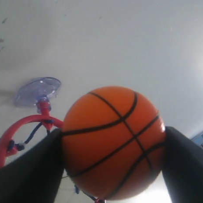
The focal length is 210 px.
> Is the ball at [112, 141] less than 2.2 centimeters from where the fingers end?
no
